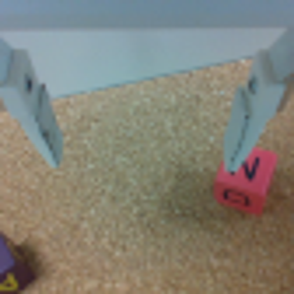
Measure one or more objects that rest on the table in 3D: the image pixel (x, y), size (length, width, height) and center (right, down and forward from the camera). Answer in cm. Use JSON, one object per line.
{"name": "red letter cube", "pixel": [246, 190], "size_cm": [3.6, 3.6, 3.6], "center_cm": [7.1, 2.4, 26.7]}

